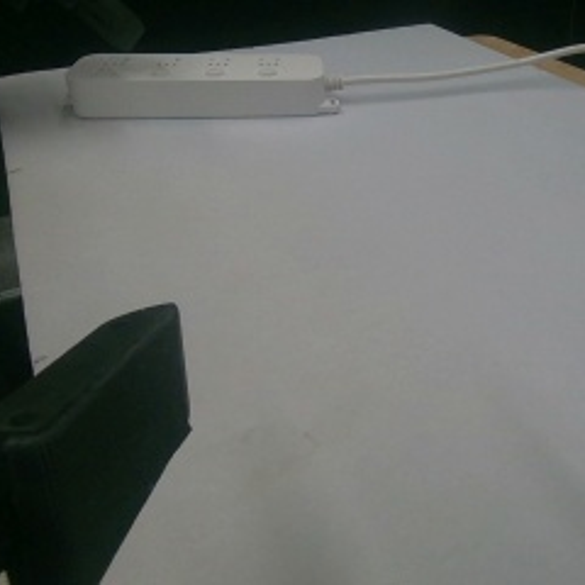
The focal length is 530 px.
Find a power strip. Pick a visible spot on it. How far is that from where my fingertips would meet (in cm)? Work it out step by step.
Where the fingertips would meet: at (401, 323), depth ~ 11.2 cm
Power strip: at (237, 84), depth ~ 41.8 cm
Forward = object depth - fingertip depth = 41.8 - 11.2 = 30.6 cm
Right of the fingertips ~ -10.5 cm
Down from the fingertips ~ -17.1 cm
Straight-line distance = sqrt(forward**2 + right**2 + down**2) = sqrt(30.6**2 + (-10.5)**2 + (-17.1)**2) = 36.6 cm
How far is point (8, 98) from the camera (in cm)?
44.4
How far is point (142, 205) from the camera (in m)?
0.320
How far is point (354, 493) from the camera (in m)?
0.182
